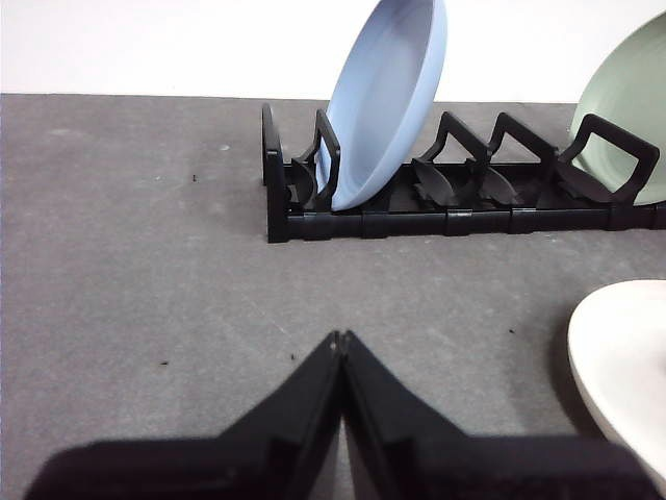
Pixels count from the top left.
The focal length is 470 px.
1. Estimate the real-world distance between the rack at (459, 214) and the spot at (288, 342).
roughly 197 millimeters
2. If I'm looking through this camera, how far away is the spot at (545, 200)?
roughly 474 millimeters
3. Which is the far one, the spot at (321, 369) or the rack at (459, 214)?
the rack at (459, 214)
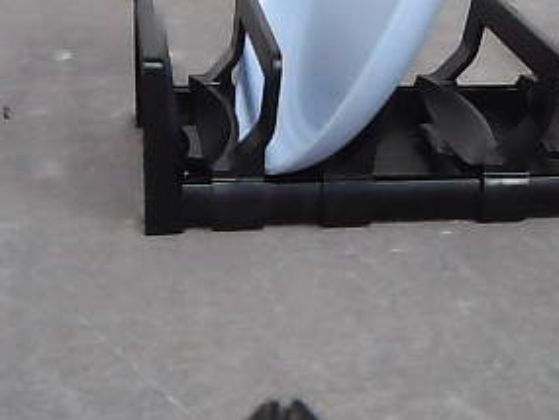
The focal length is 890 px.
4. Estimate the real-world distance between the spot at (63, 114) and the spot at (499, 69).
roughly 275 millimeters
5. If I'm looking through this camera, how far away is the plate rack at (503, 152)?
roughly 414 millimeters
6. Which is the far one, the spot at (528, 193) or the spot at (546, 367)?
the spot at (528, 193)
